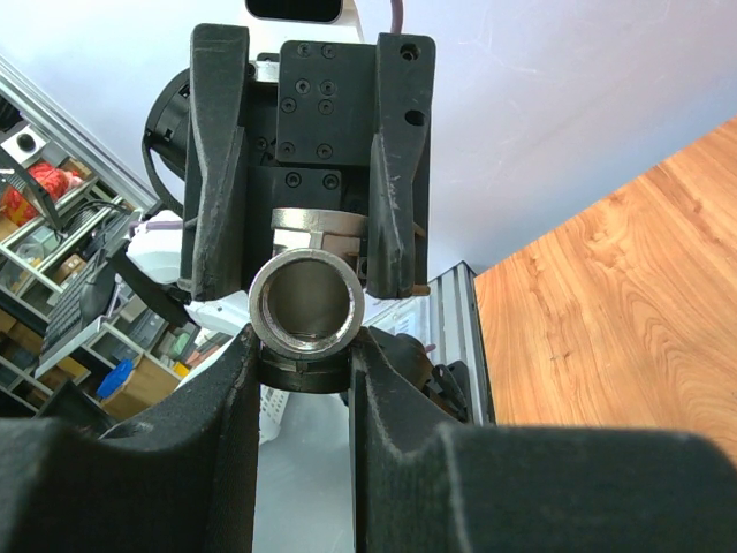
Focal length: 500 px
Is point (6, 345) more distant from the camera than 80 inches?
yes
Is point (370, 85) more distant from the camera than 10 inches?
no
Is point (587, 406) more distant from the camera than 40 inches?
no
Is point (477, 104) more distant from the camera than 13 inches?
yes
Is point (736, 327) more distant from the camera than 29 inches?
no
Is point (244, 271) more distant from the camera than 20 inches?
no
